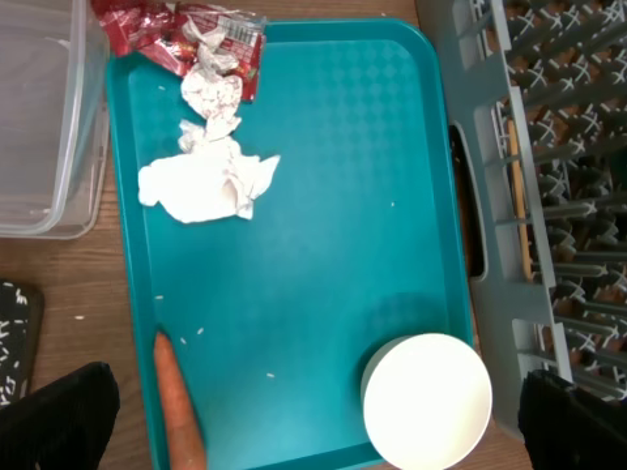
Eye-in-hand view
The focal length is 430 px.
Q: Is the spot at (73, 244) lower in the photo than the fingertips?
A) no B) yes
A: A
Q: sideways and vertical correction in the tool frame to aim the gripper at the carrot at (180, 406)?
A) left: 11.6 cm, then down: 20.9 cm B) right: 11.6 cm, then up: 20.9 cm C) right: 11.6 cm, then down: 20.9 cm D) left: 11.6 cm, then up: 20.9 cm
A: A
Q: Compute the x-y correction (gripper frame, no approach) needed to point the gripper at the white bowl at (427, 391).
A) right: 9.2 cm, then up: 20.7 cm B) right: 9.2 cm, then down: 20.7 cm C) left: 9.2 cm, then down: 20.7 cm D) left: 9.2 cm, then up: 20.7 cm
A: B
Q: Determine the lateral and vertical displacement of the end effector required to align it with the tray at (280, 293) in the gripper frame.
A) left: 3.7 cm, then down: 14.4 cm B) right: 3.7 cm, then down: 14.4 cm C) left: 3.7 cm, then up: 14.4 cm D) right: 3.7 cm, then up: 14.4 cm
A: A
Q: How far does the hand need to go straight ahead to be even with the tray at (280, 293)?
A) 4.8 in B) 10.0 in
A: B
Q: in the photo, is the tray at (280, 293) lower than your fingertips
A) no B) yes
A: A
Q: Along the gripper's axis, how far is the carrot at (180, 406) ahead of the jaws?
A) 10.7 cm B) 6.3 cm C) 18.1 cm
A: C
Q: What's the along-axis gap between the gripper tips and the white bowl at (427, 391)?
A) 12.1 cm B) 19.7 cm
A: B
